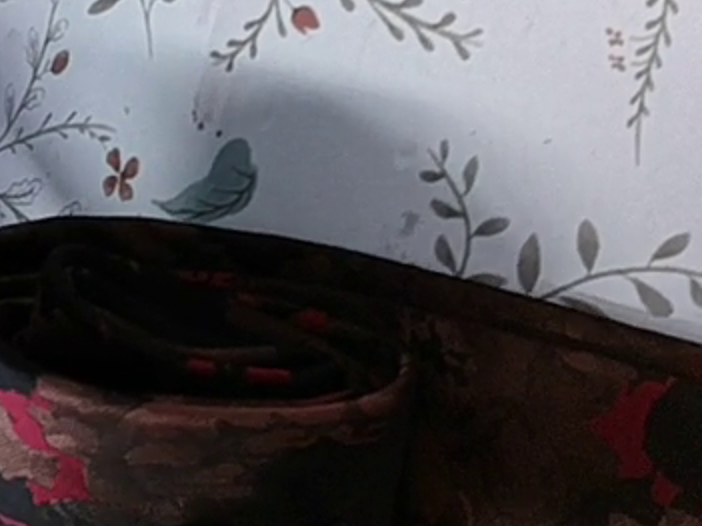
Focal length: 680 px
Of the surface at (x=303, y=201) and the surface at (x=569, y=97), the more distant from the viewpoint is the surface at (x=303, y=201).
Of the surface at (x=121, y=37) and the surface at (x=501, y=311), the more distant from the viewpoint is the surface at (x=121, y=37).
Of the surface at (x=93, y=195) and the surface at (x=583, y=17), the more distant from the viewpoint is the surface at (x=93, y=195).
